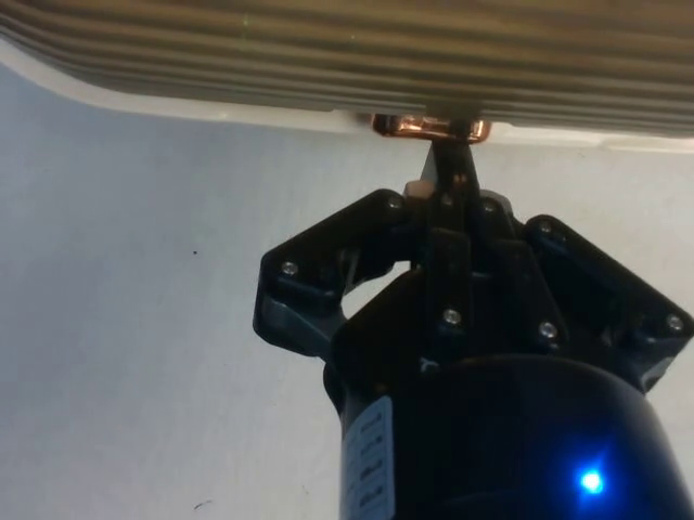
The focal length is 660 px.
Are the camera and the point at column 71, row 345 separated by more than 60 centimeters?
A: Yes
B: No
B
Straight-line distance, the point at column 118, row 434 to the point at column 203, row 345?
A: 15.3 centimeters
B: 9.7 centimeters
B
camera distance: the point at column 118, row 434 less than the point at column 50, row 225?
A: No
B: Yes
A
